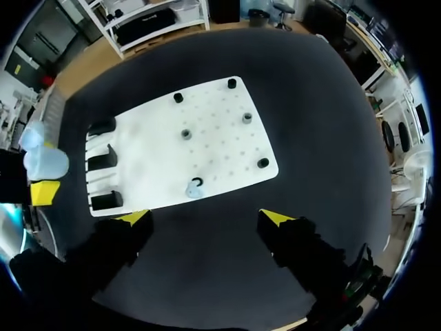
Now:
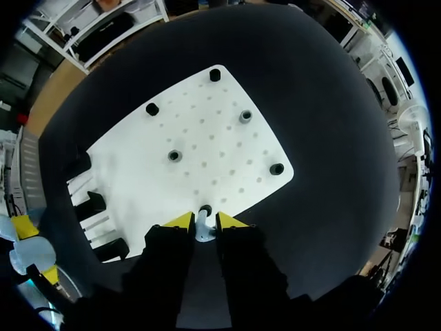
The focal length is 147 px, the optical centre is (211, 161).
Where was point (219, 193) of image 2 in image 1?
[213, 171]
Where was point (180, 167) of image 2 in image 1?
[187, 144]
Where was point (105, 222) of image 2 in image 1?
[110, 178]
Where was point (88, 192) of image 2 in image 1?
[109, 146]
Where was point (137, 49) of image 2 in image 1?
[176, 48]
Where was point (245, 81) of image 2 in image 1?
[255, 93]
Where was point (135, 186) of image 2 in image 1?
[148, 151]
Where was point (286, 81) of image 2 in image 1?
[289, 99]
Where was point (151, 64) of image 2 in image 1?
[184, 63]
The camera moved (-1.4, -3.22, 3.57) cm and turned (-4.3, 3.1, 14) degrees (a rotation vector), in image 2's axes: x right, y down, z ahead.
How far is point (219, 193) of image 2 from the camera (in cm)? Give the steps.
Same point in image 1: (213, 171)
Lens distortion: small
Without the rotation = (213, 171) rotated by (4.3, -3.1, -14) degrees = (206, 160)
Shift in y = 160 − 193 = -33 px
Pixels from centre = 160 − 161 = -1 px
Depth = (focal length × move down − pixels from centre × move ahead) ÷ shift = (147 × (-3.22) − (-1) × 3.57) ÷ (-33) = (-473.34 − (-3.57)) ÷ (-33) = -469.77 ÷ (-33) = 14.2 cm
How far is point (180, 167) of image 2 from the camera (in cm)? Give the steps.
Same point in image 1: (187, 144)
Lens distortion: small
Without the rotation = (187, 144) rotated by (4.3, -3.1, -14) degrees = (174, 140)
Shift in y = 140 − 167 = -27 px
Pixels from centre = 140 − 161 = -21 px
Depth = (focal length × move down − pixels from centre × move ahead) ÷ shift = (147 × (-3.22) − (-21) × 3.57) ÷ (-27) = (-473.34 − (-74.97)) ÷ (-27) = -398.37 ÷ (-27) = 14.8 cm
